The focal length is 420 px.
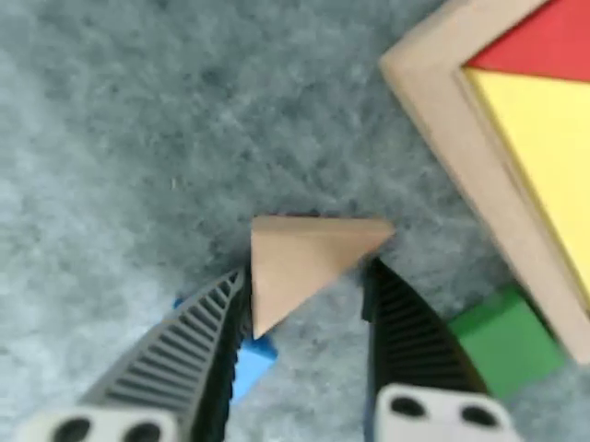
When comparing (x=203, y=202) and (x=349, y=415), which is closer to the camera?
(x=203, y=202)

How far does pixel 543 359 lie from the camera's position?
0.426 ft

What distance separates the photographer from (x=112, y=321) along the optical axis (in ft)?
0.382

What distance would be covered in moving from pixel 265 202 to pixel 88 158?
0.041 metres

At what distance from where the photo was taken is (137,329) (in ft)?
0.388

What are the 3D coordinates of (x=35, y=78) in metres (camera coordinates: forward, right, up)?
(0.084, -0.050, 0.027)

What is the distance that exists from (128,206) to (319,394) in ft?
0.296

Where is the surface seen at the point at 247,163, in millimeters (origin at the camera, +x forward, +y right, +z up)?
(94, -8, 12)

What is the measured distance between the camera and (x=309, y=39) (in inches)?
3.23

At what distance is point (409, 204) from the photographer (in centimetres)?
10.5

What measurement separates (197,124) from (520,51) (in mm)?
64

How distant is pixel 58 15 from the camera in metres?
0.078

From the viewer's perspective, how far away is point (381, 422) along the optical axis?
69mm

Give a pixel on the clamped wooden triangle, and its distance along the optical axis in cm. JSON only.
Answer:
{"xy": [300, 249], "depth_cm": 10.1}

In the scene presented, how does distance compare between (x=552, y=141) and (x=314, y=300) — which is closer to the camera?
(x=552, y=141)

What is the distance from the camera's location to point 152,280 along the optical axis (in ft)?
0.359

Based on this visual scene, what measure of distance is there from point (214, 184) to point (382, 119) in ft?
0.132
